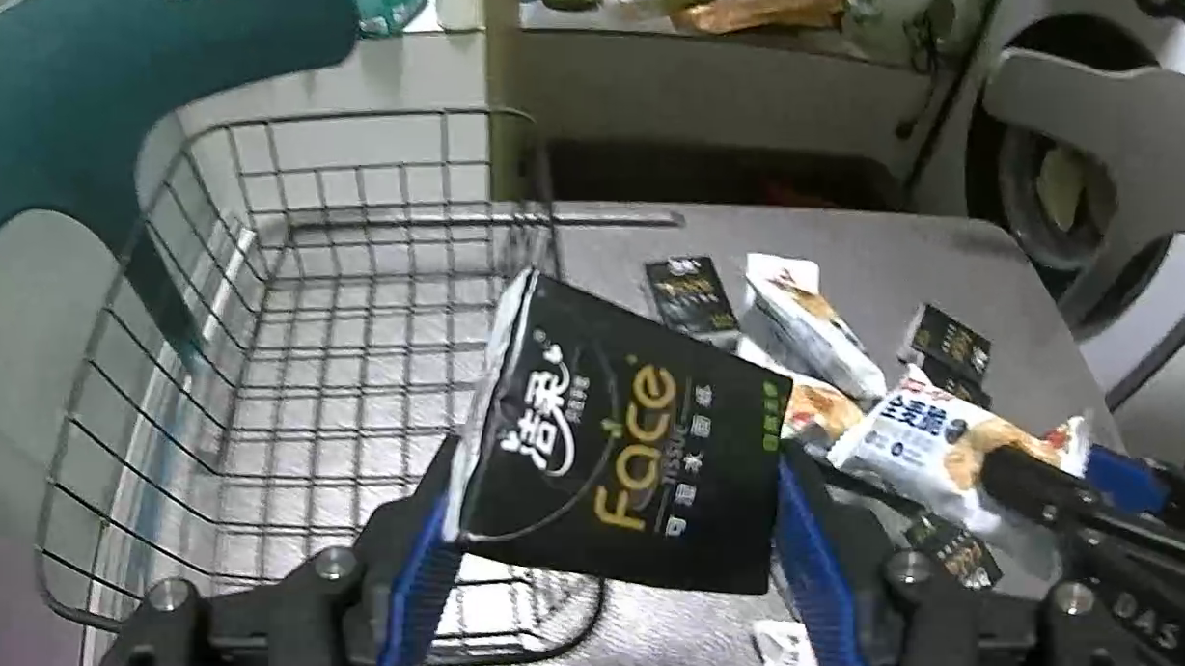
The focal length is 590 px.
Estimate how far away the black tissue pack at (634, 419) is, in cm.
10.7
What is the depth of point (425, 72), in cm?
82.2
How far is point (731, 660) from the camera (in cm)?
24.1
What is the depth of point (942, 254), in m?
0.45
